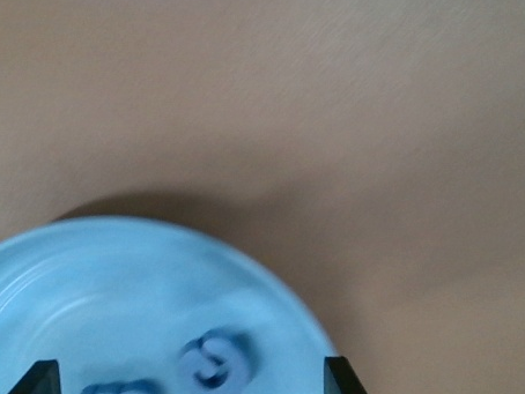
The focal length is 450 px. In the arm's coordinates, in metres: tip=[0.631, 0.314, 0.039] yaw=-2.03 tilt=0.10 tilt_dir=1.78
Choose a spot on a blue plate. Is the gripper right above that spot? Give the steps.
Blue plate: pixel (132, 300)
Going straight down, the gripper lands at: (205, 319)
Error right in the picture ≈ -0.033 m
Error up in the picture ≈ 0.008 m
Picture right, in the arm's axes = (cos(yaw), sin(yaw)) = (cos(-2.03), sin(-2.03)) = (-0.443, -0.896)
Picture up, in the arm's axes = (-sin(yaw), cos(yaw)) = (0.896, -0.443)
Move = error right × picture right + error up × picture up = -0.033 × (-0.443, -0.896) + 0.008 × (0.896, -0.443) = (0.022, 0.026) m
Goal = tip + move = (0.631, 0.314) + (0.022, 0.026) = (0.653, 0.340) m
Length of the move = √(0.022² + 0.026²) = 0.034 m
Lined up (within 0.02 m)? 0.034 ≥ 0.02, so no
